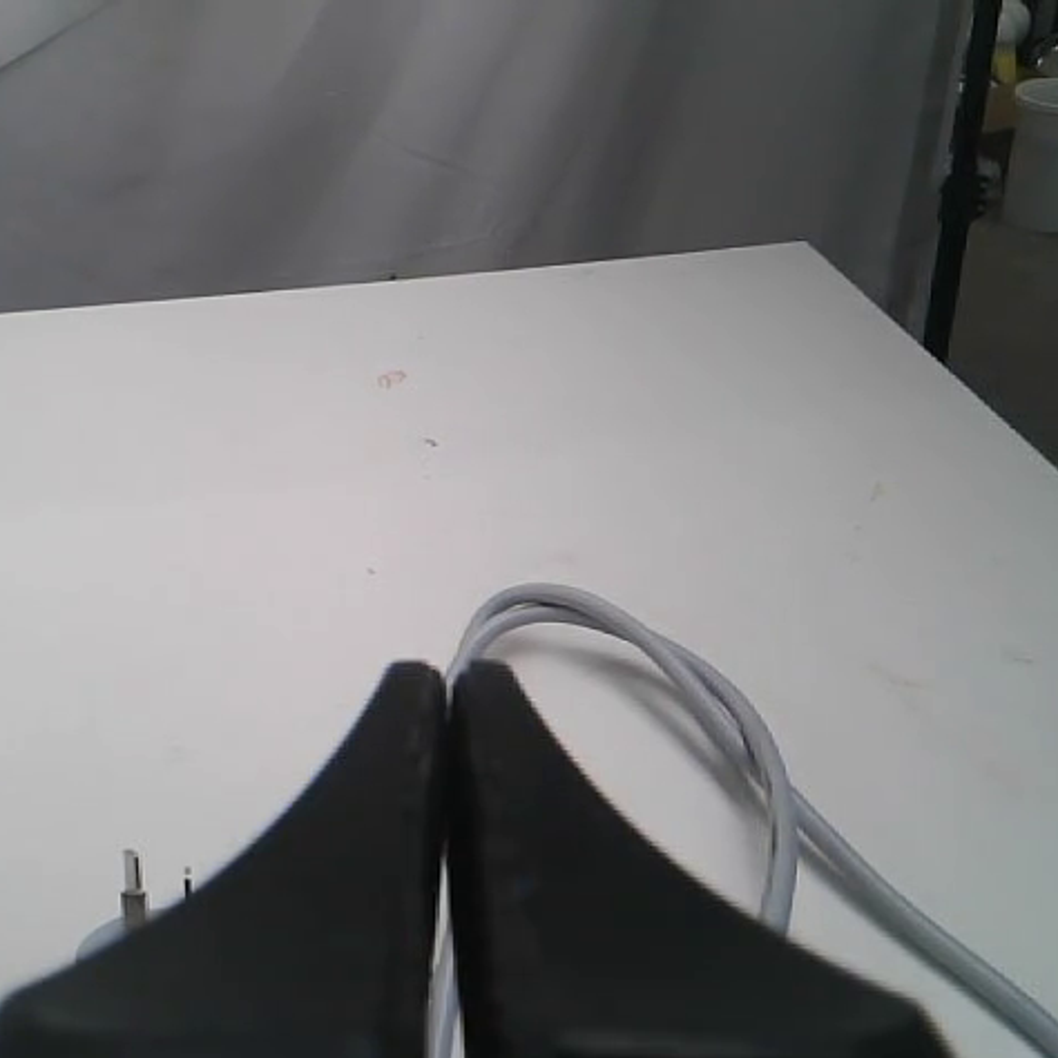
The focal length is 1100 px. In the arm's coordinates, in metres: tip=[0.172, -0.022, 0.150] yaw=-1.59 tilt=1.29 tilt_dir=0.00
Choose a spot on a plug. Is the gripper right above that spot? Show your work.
Plug: at (135, 882)
Going straight down, the gripper lands: below the picture
Gap right in the picture ≈ -0.083 m
Gap up in the picture ≈ 0.086 m
Picture right, in the arm's axes = (cos(yaw), sin(yaw)) = (cos(-1.59), sin(-1.59)) = (-0.019, -1.000)
Picture up, in the arm's axes = (-sin(yaw), cos(yaw)) = (1.000, -0.019)
Move = gap right × picture right + gap up × picture up = -0.083 × (-0.019, -1.000) + 0.086 × (1.000, -0.019) = (0.088, 0.081) m
Target = tip + move = (0.172, -0.022) + (0.088, 0.081) = (0.260, 0.059) m
Distance to move = √(0.088² + 0.081²) = 0.120 m
Lined up (within 0.02 m)? 0.120 ≥ 0.02, so no
